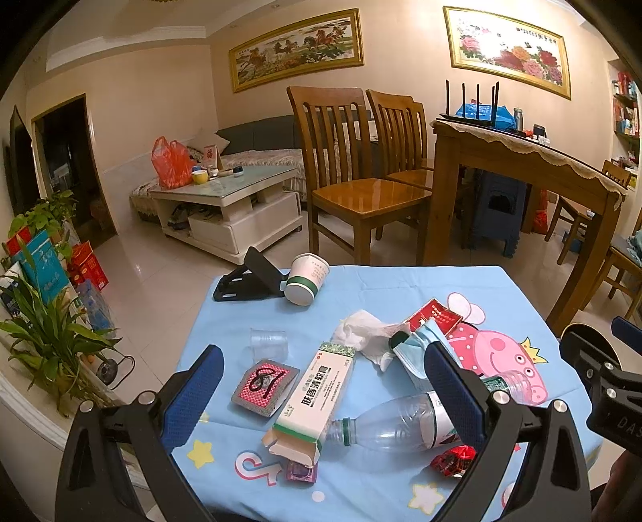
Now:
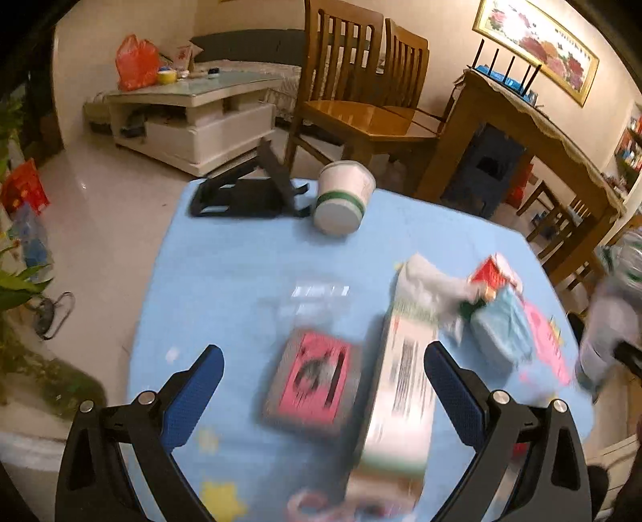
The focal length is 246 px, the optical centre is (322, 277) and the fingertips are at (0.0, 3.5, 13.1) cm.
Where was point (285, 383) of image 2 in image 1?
[244, 385]
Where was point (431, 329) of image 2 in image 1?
[345, 359]
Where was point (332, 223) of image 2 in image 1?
[296, 298]
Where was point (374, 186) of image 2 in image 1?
[328, 265]
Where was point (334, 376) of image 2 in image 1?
[270, 383]
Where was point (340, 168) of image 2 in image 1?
[300, 260]
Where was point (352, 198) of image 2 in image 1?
[305, 280]
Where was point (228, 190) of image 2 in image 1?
[237, 282]
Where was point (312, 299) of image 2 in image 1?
[274, 345]
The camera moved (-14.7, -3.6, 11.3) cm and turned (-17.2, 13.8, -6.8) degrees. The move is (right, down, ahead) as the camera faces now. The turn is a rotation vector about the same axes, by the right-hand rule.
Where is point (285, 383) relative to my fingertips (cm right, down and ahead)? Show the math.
Match in image 1: (244, 385)
Lens distortion: too large to triangulate
Estimated depth ≈ 15.2 cm
Right of the camera ≈ -2.4 cm
Down from the camera ≈ 7.1 cm
From the fingertips = (right, down, depth) − fingertips = (-2.4, 7.1, 15.2) − (0.0, 3.5, 13.1) = (-2.4, 3.6, 2.1) cm
Between the fingers? no
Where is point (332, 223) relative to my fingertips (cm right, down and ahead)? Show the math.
Match in image 1: (296, 298)
Lens distortion: small
With the camera's turn undone = (296, 298) rotated by (17.2, -13.8, 6.8) degrees = (234, 215)
Shift in x = 234 − 332 = -98 px
Pixels from centre = 234 − 322 = -88 px
Depth = (focal length × move right − pixels from centre × move ahead) / shift = (246 × (-14.7) − (-88) × 11.3) / (-98) = (-3616.2 − (-994.4)) / (-98) = -2621.8 / (-98) = 26.8 cm
Right of the camera = (x − centre x) × depth / focal length = (332 − 322) × 26.8 / 246 = 1.1 cm
Down from the camera = (y − centre y) × depth / focal length = (223 − 277) × 26.8 / 246 = -5.9 cm
From the fingertips = (right, down, depth) − fingertips = (1.1, -5.9, 26.8) − (0.0, 3.5, 13.1) = (1.1, -9.4, 13.7) cm
Between the fingers? no
